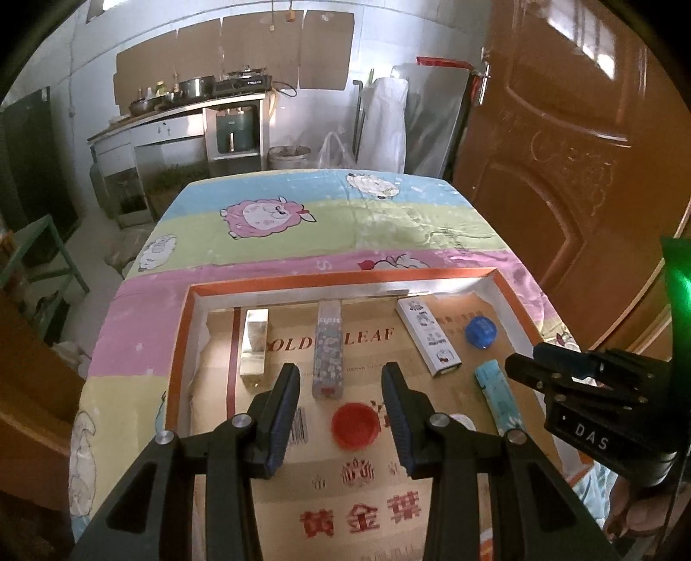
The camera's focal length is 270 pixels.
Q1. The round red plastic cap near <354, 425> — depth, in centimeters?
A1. Maybe 15.1 cm.

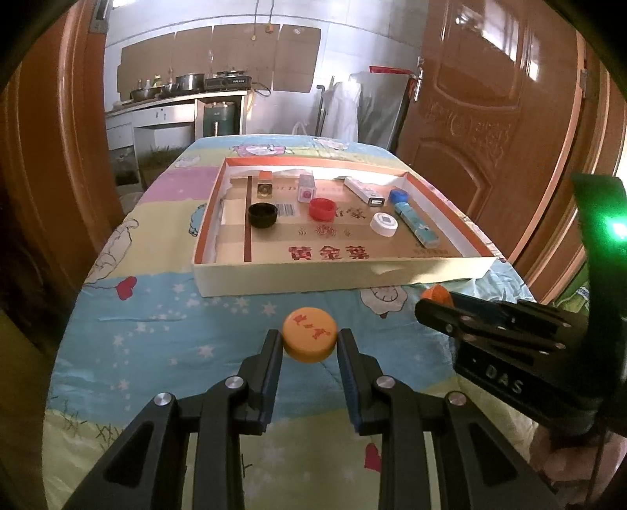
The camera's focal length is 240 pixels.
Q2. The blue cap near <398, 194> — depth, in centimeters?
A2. Maybe 32.0 cm.

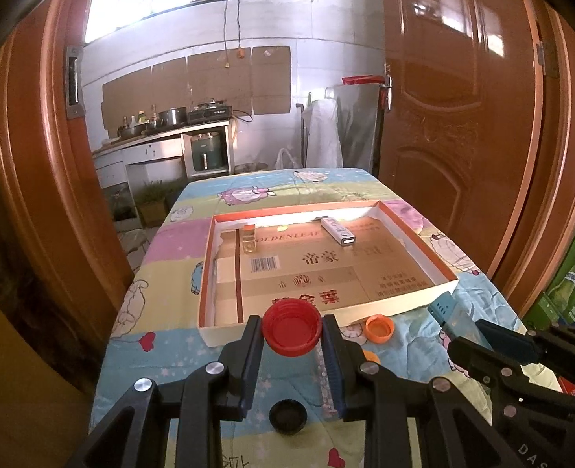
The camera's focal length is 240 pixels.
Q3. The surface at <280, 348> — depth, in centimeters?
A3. Maybe 10.4 cm.

